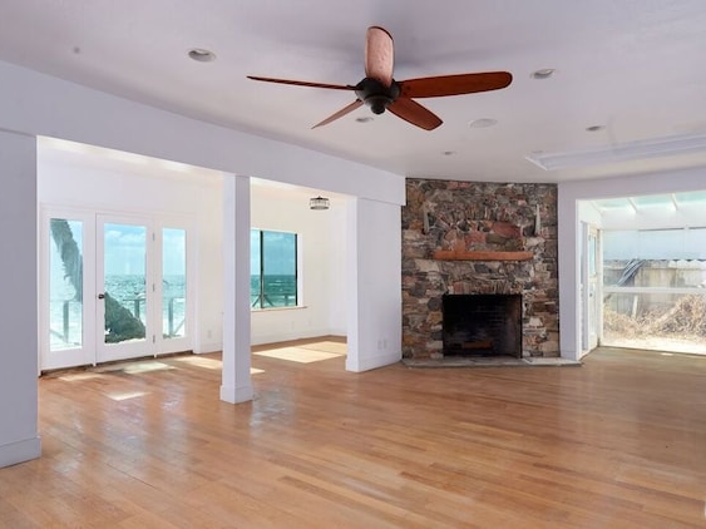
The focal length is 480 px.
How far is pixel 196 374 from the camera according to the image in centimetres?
613

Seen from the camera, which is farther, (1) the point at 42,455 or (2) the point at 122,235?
(2) the point at 122,235

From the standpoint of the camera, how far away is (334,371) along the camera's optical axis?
20.5ft

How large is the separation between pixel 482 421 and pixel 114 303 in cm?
525

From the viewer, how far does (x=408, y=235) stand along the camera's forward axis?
696cm

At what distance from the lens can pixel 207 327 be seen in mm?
7758

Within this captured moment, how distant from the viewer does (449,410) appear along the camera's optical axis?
4466 millimetres

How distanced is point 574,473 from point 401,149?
363 cm

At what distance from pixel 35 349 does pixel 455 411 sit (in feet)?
11.3

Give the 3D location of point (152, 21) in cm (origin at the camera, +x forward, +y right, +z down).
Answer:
(264, -110, -133)

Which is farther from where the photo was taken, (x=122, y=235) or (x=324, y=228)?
(x=324, y=228)

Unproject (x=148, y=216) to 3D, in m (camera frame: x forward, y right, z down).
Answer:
(7.09, -3.01, -0.71)

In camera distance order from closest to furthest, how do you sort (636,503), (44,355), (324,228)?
1. (636,503)
2. (44,355)
3. (324,228)

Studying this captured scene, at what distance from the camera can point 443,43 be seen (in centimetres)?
282

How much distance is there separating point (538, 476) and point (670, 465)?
3.14 feet

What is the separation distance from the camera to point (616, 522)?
2429 mm

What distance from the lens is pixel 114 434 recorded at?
387cm

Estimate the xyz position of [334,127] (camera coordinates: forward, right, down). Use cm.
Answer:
(452, -18, -130)

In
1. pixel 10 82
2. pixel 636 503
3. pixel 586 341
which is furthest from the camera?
pixel 586 341

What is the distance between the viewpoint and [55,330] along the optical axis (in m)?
6.23

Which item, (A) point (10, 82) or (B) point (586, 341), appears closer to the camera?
(A) point (10, 82)

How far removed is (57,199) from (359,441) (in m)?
5.06

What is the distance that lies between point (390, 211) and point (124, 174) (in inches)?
149
